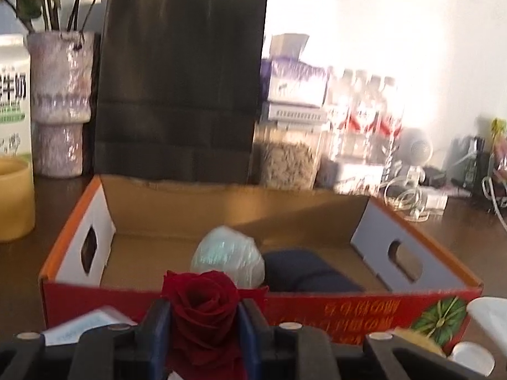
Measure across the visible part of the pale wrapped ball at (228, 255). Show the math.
Physical span ≈ 5.9 cm
Edges: (198, 245), (264, 267)
Apparent span = √((264 − 198)² + (267 − 245)²) = 70 px
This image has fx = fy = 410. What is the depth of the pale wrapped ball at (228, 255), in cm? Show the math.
Distance from the camera = focal length × physical span / apparent span = 410 × 5.9 / 70 = 34.6 cm
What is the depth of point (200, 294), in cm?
15.4
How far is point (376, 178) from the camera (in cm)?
68.8
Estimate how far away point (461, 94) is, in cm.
77.5
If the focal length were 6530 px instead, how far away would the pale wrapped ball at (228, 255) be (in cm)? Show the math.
Distance from the camera = focal length × physical span / apparent span = 6530 × 5.9 / 70 = 550.4 cm
